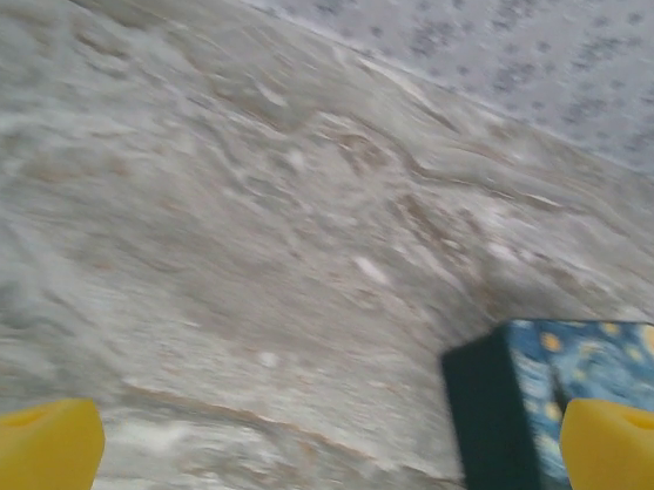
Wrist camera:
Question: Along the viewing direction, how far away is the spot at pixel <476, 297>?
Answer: I'd estimate 40.4 cm.

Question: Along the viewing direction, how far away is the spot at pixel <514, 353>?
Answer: I'd estimate 29.0 cm.

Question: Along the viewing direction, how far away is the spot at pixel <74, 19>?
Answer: I'd estimate 36.0 cm.

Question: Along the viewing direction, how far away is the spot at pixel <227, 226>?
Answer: I'd estimate 33.2 cm.

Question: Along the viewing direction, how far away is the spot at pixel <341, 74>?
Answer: I'd estimate 46.8 cm.

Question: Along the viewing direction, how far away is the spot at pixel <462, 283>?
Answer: I'd estimate 40.4 cm.

